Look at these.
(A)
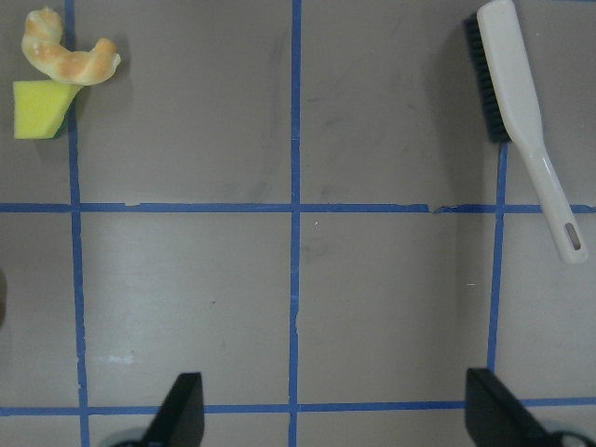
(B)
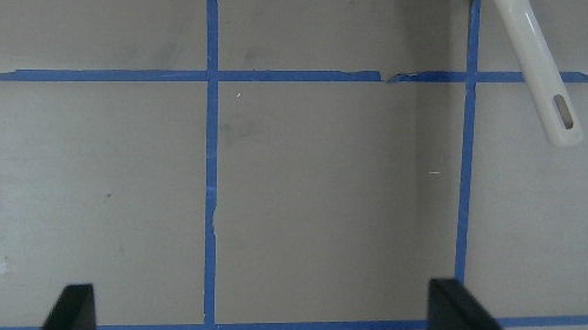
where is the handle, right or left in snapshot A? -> right
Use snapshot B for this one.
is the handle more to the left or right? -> right
